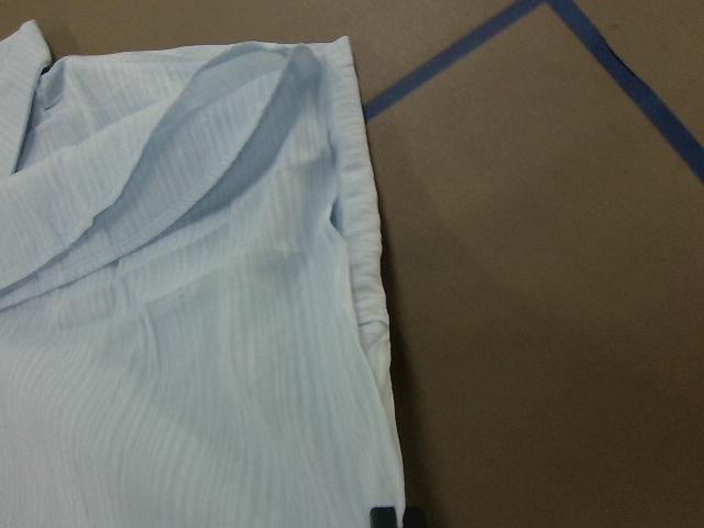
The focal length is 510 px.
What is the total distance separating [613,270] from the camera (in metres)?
0.228

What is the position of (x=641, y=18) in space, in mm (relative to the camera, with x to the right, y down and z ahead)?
(139, -118, 244)

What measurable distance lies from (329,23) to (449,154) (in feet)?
0.354

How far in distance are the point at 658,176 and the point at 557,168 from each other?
0.043 m

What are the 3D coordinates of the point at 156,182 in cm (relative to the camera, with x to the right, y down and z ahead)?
(-11.2, -4.6, 29.1)

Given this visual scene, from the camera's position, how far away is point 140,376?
27.4 cm

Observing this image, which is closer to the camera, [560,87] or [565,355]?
[565,355]

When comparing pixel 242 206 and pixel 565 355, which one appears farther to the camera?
pixel 242 206

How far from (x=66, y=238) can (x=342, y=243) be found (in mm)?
174

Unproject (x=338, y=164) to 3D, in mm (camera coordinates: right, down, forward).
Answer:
(-8, -52, 268)

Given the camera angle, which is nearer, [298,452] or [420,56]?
[298,452]

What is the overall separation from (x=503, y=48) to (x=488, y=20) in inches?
0.74

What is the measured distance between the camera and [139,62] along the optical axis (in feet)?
1.047

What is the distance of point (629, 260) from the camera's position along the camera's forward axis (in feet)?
0.743

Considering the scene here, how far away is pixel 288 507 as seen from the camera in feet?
0.748

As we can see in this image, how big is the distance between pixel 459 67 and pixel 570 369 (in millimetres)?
159

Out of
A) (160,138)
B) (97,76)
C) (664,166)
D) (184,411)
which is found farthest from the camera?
(97,76)

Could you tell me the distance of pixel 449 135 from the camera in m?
0.260

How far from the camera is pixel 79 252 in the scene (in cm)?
30.0

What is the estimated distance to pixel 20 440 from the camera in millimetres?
287

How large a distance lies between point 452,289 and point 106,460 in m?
0.200

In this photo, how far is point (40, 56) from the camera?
34.8 centimetres

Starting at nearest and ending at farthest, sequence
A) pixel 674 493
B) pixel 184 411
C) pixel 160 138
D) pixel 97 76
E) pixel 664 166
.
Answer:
pixel 674 493, pixel 664 166, pixel 184 411, pixel 160 138, pixel 97 76
